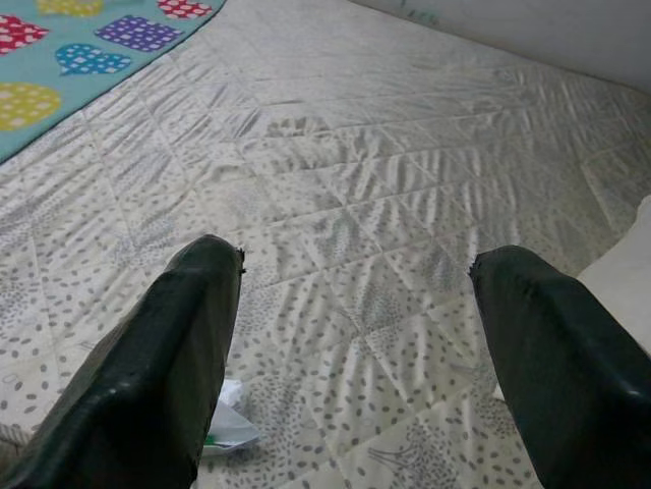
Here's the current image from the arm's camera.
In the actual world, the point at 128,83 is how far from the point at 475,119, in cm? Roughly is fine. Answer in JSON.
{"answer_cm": 70}
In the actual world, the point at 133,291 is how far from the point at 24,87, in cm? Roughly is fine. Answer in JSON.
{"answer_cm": 46}
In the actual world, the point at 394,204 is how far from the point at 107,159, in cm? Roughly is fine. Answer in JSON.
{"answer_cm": 43}
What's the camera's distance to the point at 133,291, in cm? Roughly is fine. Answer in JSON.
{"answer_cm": 46}
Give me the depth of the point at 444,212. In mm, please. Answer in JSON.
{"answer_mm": 660}
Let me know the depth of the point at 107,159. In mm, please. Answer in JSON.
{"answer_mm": 593}
